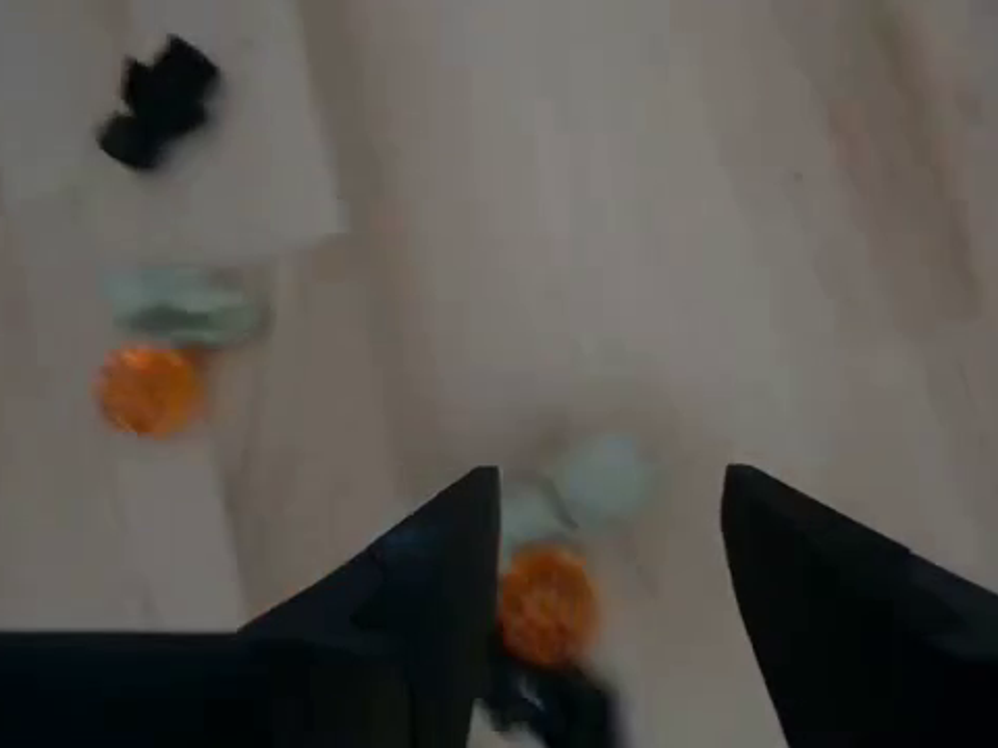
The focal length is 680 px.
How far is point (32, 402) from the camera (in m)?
0.178
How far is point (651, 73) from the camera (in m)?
0.162
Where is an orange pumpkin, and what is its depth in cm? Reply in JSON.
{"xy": [547, 599], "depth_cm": 14.9}
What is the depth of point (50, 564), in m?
0.174
